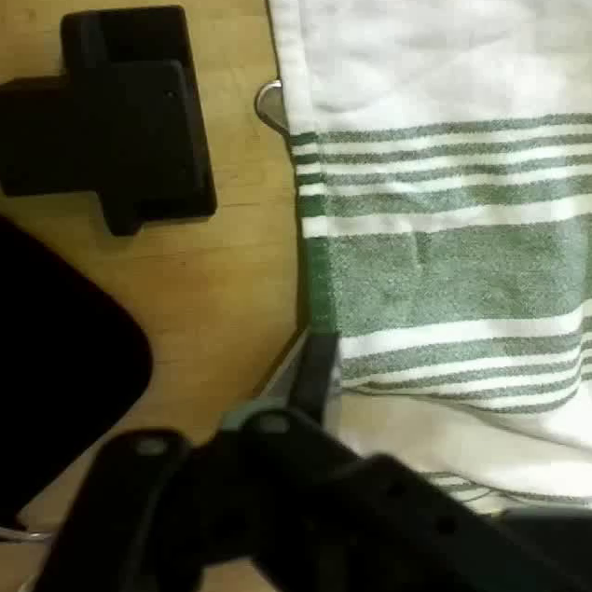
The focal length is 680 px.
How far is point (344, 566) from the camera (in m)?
0.098
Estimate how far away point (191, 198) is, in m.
0.342
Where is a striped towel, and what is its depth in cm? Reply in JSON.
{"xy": [490, 256], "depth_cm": 38.8}
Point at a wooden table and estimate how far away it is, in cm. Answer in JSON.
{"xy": [228, 294], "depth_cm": 38.3}
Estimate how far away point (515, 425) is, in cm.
42.6
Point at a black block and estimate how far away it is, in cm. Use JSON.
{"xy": [139, 135], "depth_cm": 29.7}
